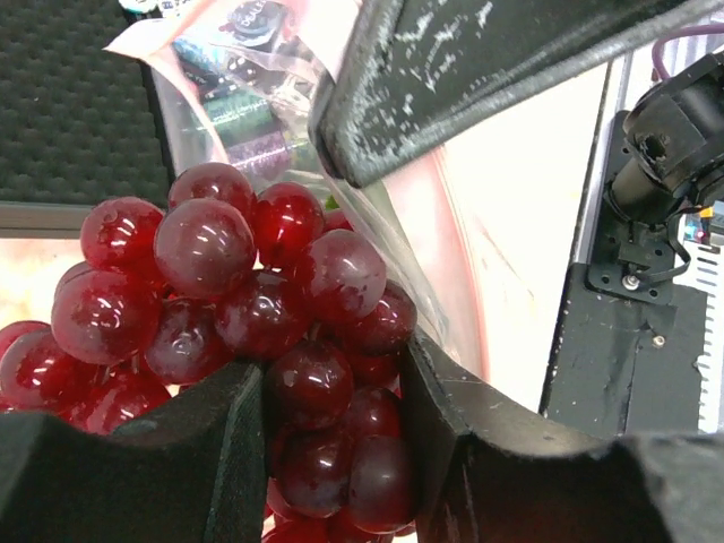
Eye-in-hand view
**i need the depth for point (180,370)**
110 mm

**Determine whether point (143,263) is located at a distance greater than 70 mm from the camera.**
yes

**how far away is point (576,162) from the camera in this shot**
487 mm

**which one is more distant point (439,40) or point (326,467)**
point (326,467)

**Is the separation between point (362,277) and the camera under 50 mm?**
no

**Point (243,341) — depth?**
107 mm

